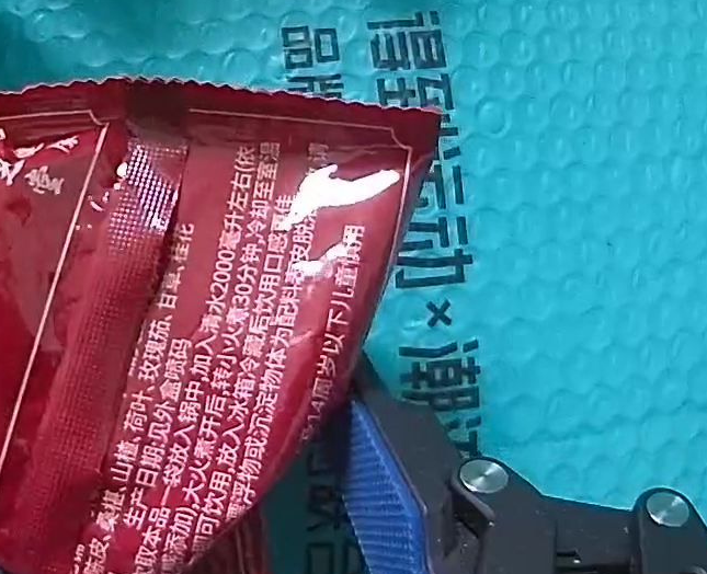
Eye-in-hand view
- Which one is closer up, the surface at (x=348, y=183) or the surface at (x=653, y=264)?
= surface at (x=348, y=183)
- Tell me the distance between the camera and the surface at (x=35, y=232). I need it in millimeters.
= 91
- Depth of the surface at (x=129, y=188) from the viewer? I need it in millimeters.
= 94
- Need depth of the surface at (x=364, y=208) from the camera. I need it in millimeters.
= 99
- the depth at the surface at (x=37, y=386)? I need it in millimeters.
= 89
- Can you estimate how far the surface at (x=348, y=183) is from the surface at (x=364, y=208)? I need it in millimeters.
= 4
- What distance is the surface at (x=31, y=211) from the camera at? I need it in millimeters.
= 91
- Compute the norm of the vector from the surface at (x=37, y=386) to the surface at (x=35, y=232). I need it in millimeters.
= 23
